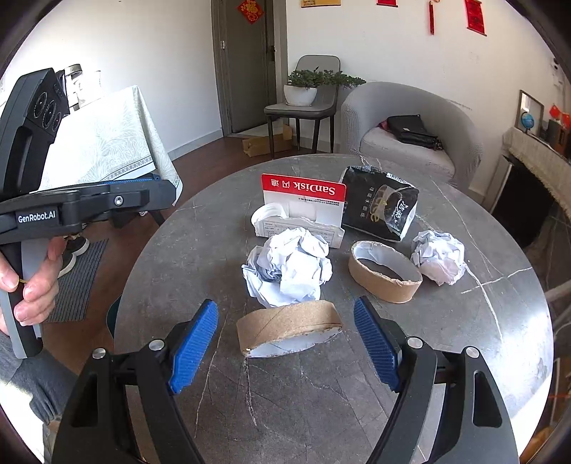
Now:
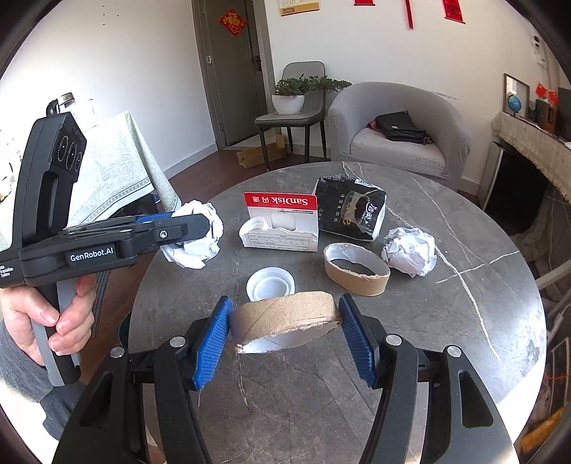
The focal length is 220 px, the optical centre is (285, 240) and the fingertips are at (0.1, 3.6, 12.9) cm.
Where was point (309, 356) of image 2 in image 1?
[332, 370]
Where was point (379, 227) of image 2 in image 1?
[407, 228]
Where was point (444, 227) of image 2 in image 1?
[466, 235]
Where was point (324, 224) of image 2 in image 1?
[349, 219]
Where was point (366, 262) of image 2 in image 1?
[395, 265]
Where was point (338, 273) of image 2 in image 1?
[367, 275]
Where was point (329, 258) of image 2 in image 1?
[356, 256]
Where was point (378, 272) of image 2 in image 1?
[410, 277]
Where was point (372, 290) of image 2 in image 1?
[401, 297]
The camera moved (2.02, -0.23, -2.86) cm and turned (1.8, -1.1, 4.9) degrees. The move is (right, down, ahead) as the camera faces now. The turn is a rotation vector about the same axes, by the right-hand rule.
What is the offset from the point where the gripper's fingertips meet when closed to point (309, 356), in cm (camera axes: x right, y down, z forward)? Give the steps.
Match in image 1: (332, 370)
Lens distortion: too large to triangulate
Estimated depth ≈ 14.1 cm
Right of the camera ≈ 1.8 cm
Down from the camera ≈ 8.3 cm
From the fingertips = (right, down, depth) - fingertips = (1.8, 8.3, 14.1) - (0.1, 3.6, 12.9) = (1.7, 4.7, 1.2) cm
Between the fingers? no
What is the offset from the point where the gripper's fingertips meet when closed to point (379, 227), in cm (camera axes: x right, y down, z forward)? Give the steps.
Match in image 1: (407, 228)
Lens distortion: too large to triangulate
Estimated depth ≈ 20.4 cm
Right of the camera ≈ 9.4 cm
Down from the camera ≈ -1.3 cm
From the fingertips = (right, down, depth) - fingertips = (9.4, -1.3, 20.4) - (0.1, 3.6, 12.9) = (9.3, -4.9, 7.5) cm
Between the fingers? no
